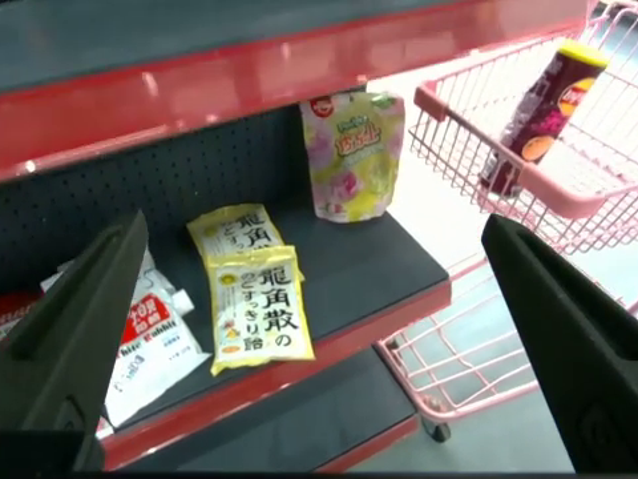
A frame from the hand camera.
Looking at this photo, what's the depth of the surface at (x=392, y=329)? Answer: 25.4 in
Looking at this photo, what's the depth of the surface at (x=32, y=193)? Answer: 21.3 in
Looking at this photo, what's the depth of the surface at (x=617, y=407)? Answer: 3.1 in
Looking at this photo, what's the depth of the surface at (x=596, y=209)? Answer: 19.1 in
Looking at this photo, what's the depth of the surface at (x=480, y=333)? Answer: 48.6 in
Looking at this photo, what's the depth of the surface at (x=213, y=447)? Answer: 32.8 in
